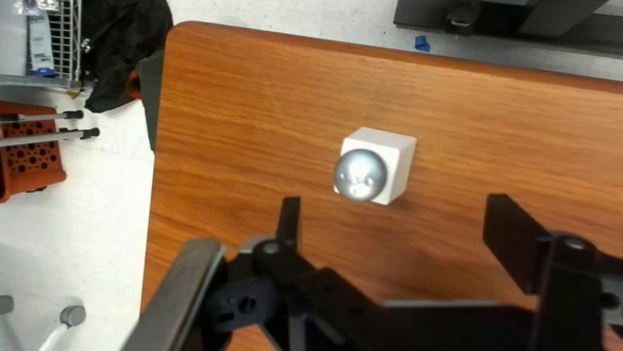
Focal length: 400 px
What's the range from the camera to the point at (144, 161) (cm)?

124.7cm

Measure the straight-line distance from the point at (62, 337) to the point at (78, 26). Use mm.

1099mm

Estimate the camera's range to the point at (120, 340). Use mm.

1402mm

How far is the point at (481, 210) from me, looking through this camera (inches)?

9.4in

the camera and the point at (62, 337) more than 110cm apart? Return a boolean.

True

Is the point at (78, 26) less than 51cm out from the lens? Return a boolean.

False

